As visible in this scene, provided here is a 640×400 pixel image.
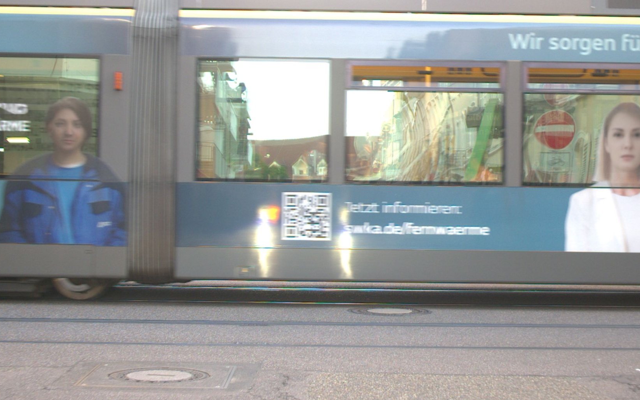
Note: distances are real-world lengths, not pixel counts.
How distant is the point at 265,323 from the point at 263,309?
114 cm

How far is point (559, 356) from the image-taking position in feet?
36.1

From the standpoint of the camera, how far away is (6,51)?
13467mm

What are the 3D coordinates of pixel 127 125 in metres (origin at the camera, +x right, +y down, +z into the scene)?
(-1.94, -0.75, 13.49)

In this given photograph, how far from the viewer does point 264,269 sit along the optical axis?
1346 centimetres

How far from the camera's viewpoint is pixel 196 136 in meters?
13.5

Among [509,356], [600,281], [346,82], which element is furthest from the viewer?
[346,82]

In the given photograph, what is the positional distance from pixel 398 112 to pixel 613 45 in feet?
7.54

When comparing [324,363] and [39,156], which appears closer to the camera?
[324,363]

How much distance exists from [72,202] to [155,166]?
912 millimetres

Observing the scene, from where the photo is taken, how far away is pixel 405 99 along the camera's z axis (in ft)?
44.4

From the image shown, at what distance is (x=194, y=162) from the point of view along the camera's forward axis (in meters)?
13.5

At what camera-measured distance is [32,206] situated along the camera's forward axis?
13.5 metres

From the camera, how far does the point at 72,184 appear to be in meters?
13.4

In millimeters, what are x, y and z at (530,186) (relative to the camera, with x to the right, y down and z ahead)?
(2413, -158, 15215)

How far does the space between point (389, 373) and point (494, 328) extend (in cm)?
286

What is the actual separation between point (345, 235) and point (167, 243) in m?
1.81

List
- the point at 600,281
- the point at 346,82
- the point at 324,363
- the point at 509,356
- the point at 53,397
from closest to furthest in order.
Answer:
the point at 53,397 → the point at 324,363 → the point at 509,356 → the point at 600,281 → the point at 346,82

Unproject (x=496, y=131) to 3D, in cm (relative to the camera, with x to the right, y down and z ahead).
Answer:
(178, -69, 1339)

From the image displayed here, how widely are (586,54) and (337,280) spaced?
341 centimetres

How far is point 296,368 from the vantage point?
32.8ft

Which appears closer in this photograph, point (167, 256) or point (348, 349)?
point (348, 349)

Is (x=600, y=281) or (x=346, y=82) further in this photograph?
(x=346, y=82)
